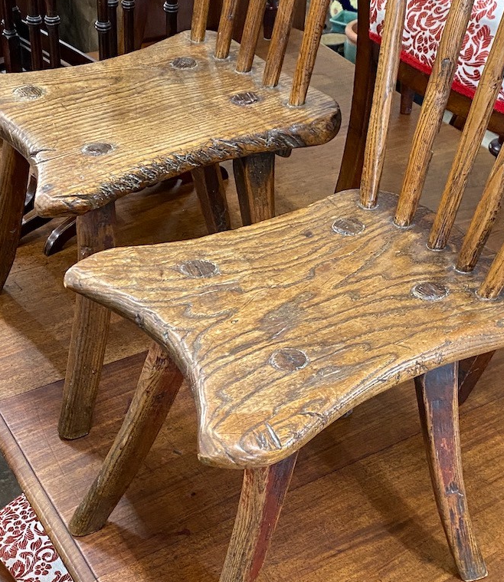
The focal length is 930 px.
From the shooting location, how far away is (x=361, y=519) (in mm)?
1190

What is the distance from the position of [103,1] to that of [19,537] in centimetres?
94

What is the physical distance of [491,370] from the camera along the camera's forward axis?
1.44 metres

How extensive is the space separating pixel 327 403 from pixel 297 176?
101 cm

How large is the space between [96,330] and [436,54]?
1.77ft

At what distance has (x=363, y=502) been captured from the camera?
3.99 feet

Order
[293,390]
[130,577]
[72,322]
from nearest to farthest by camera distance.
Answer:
[293,390]
[130,577]
[72,322]

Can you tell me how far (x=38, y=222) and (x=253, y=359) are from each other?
2.75 ft

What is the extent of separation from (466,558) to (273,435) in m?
0.39

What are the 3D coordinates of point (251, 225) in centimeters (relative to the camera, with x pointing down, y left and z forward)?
(-8, 0, 117)

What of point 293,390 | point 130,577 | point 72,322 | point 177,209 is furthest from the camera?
point 177,209

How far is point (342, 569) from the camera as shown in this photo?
1124 mm

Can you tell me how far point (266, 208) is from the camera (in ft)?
4.59

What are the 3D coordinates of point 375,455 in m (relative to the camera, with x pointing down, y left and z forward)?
(0.23, -0.17, 1.29)

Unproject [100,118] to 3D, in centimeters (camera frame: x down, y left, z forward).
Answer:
(-24, 21, 133)

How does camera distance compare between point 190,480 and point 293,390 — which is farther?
point 190,480

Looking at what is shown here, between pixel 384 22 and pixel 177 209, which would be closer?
pixel 384 22

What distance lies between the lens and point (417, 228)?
3.87ft

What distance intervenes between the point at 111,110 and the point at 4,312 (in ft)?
1.20

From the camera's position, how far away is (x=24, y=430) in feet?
4.20

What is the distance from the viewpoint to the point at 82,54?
2.00m

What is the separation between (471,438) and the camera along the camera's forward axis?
1.31 meters
